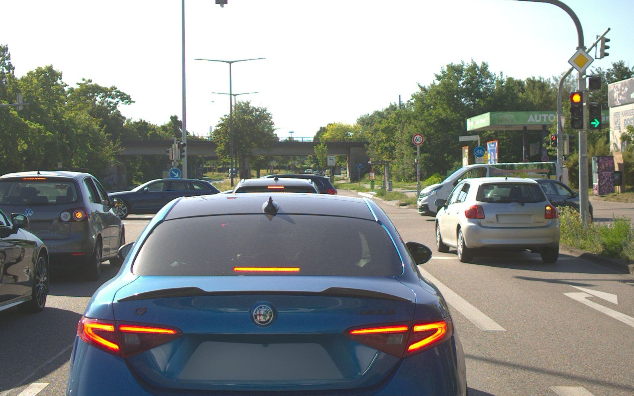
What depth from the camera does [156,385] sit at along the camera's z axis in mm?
4590

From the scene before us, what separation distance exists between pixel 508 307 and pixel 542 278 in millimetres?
3953

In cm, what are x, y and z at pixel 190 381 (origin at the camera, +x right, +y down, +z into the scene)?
(-51, 76, 459)

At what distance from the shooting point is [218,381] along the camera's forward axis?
4.70 m

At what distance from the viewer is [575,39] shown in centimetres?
2465

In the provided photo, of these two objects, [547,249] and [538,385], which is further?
[547,249]

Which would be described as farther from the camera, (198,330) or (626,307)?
(626,307)

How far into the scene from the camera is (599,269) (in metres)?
19.1

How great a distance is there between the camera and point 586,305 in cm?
1380

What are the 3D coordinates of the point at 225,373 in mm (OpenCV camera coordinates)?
(-363, 724, 4587)

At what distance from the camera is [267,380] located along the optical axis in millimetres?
4586

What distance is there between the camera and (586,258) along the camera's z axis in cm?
2154

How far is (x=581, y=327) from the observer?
11.7 meters

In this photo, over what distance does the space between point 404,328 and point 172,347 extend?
3.09 feet

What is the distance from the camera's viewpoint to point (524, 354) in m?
9.85

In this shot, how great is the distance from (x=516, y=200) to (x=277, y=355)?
15.5m

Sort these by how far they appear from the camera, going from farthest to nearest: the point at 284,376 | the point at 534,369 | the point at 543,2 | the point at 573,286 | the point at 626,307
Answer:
the point at 543,2, the point at 573,286, the point at 626,307, the point at 534,369, the point at 284,376

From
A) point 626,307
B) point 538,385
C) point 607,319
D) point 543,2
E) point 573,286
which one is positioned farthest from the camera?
point 543,2

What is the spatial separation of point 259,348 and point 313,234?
2.61 ft

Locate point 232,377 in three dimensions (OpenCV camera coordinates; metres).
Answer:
(-0.33, 0.74, 4.59)

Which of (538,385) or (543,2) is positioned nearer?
(538,385)

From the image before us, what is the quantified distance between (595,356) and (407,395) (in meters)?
5.65

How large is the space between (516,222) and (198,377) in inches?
602
